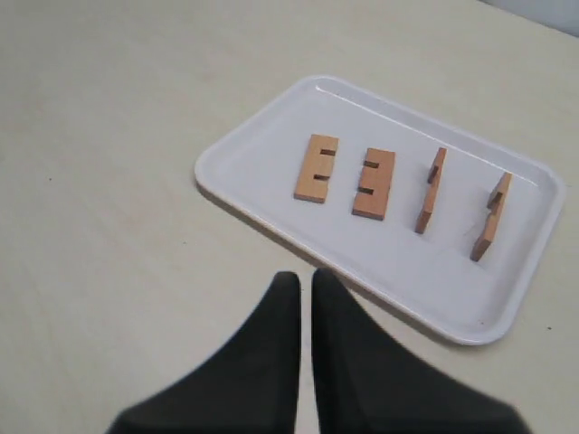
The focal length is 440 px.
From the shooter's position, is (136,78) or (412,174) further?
(136,78)

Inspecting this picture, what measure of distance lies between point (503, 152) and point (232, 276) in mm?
270

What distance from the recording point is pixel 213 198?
359mm

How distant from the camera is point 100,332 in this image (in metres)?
0.281

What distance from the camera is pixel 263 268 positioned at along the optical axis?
0.317 m

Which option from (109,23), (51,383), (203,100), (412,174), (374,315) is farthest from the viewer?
(109,23)

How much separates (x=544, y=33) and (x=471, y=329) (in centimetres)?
47.9

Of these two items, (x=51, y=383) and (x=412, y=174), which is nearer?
(x=51, y=383)

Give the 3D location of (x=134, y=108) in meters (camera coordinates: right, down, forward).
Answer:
(-0.148, -0.088, 0.431)

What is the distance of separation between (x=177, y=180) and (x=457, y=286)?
0.231m

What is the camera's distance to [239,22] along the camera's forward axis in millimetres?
562

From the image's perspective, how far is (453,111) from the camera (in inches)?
18.01

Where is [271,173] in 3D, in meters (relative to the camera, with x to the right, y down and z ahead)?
(-0.014, -0.022, 0.377)

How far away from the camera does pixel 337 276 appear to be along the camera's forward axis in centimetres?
31.8

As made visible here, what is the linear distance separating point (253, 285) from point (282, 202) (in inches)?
3.04

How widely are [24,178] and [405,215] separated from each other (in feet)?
1.014

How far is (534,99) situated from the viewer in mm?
484

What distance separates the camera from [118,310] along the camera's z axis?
291 millimetres

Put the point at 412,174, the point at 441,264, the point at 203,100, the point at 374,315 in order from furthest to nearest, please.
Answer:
the point at 203,100, the point at 412,174, the point at 441,264, the point at 374,315

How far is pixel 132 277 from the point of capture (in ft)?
1.002

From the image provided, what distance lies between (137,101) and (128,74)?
0.168 ft

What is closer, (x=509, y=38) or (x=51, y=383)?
(x=51, y=383)

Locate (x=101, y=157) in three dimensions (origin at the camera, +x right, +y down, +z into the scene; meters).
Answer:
(-0.160, -0.036, 0.384)
